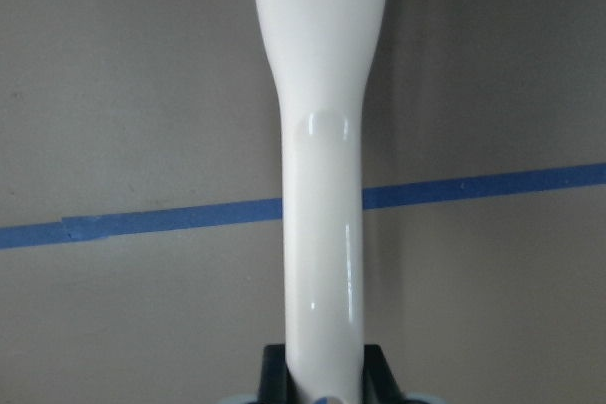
My fingers need to get to the brush handle at (320, 11). Left or right, up or down, forward or back, by how much each? (in cm) Digits only. Positive means left and down and forward.
+0.3, -11.6, -1.9
